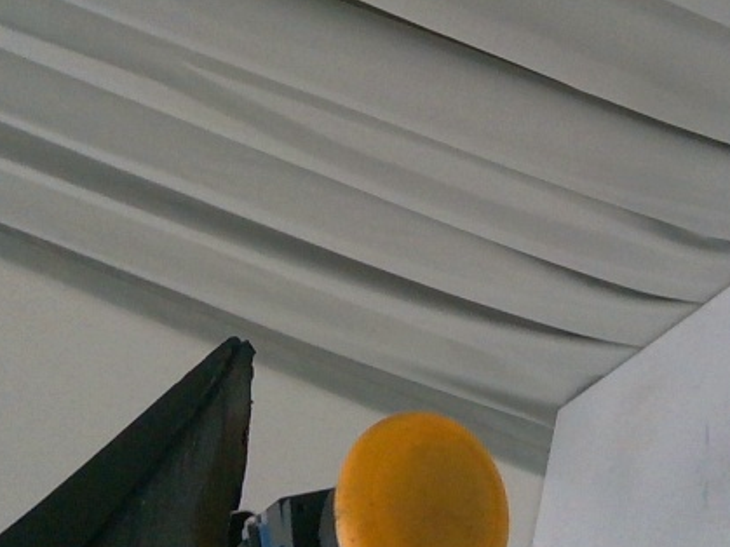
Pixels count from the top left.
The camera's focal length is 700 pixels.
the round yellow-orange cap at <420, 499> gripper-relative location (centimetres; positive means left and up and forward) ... [+1.4, -4.8, +0.8]
